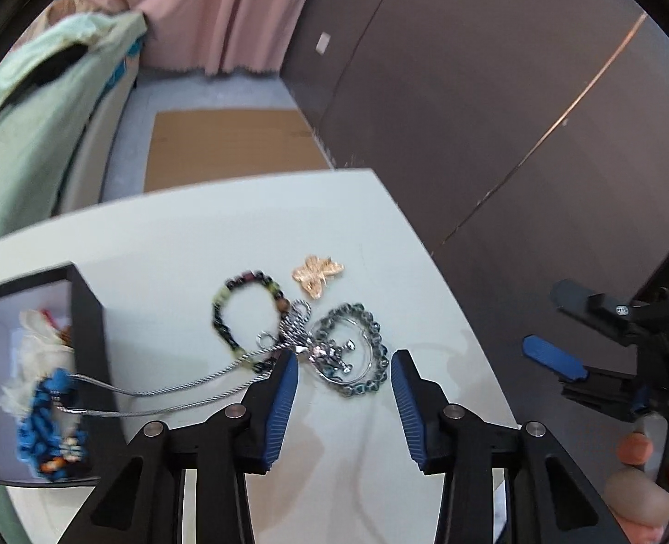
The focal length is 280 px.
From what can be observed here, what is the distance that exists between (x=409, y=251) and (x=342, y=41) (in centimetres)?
103.3

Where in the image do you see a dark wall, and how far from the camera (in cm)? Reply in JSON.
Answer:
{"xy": [479, 102], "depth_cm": 48.2}

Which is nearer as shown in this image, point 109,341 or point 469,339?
point 109,341

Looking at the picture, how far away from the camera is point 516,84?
39.1 centimetres

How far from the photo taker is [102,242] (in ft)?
0.557

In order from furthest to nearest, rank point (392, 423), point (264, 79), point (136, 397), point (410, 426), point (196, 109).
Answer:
1. point (264, 79)
2. point (196, 109)
3. point (392, 423)
4. point (136, 397)
5. point (410, 426)

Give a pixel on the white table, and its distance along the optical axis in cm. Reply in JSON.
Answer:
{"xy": [165, 249], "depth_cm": 18.9}

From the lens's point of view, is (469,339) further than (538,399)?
No

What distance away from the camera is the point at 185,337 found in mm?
165

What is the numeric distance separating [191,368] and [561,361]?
249mm

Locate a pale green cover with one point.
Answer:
(27, 138)

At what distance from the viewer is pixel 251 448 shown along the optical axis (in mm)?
64

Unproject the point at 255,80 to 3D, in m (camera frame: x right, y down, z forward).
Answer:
(-0.438, -1.053, 1.262)

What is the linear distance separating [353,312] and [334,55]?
111.7 cm

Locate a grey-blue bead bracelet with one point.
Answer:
(374,332)

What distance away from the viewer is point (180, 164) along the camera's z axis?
791 mm

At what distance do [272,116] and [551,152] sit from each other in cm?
108.9

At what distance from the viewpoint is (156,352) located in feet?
0.498

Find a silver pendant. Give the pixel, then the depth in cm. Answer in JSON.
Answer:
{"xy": [328, 355], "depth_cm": 19.1}

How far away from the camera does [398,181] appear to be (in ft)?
2.481

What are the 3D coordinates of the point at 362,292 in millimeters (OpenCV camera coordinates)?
(23, 16, 230)

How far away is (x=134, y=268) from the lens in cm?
17.2

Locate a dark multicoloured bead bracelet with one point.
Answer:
[225,293]
